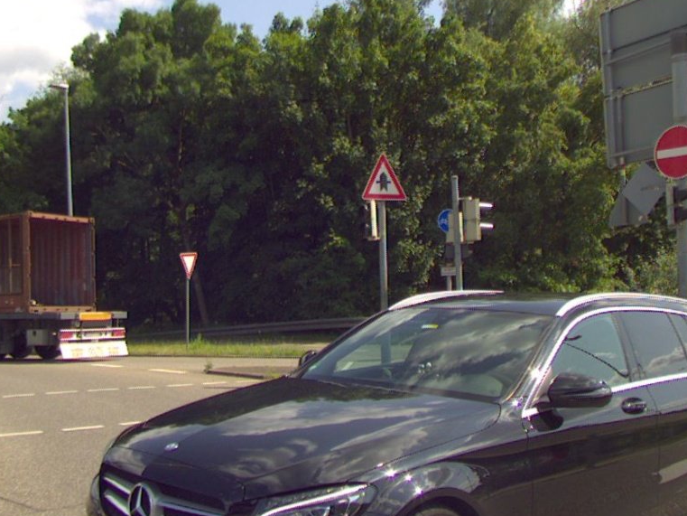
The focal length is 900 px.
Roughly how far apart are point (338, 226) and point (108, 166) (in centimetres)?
889

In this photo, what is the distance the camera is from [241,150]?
101ft

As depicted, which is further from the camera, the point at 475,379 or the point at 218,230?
the point at 218,230

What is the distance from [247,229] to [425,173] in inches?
304

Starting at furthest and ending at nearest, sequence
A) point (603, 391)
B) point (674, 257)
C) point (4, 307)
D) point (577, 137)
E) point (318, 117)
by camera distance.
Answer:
point (674, 257), point (577, 137), point (318, 117), point (4, 307), point (603, 391)

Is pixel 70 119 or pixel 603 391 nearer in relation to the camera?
pixel 603 391

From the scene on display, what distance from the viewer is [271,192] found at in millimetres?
33030

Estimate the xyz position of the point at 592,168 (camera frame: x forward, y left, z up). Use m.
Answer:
(30.87, -8.09, 2.80)

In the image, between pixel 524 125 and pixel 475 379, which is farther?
pixel 524 125

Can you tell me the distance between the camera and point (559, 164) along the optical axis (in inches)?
1189

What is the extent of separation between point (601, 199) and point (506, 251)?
7730 millimetres

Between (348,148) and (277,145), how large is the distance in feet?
8.71

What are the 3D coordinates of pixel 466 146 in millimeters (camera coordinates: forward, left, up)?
(30534, -3976, 3525)

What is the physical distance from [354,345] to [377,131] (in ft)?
84.6

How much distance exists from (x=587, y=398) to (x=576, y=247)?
27208 mm

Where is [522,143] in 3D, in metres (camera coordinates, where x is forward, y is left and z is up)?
(32.77, -6.19, 3.88)

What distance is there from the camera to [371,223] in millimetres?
29572

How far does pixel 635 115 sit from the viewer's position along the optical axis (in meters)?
15.0

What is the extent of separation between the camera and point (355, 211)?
96.9 feet

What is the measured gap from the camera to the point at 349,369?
5.29m

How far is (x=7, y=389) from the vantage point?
13.7m

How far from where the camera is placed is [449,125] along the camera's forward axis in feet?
102

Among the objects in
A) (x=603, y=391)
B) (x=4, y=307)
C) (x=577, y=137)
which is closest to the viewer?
(x=603, y=391)
